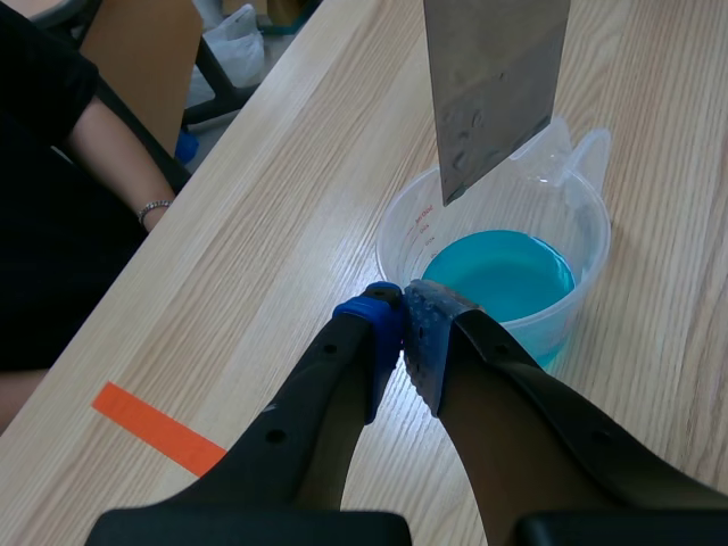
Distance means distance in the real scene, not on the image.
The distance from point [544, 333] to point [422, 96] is 0.266 meters.
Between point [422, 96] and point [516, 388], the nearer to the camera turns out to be point [516, 388].
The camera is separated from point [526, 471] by 0.072 meters.
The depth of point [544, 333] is 0.183 meters.
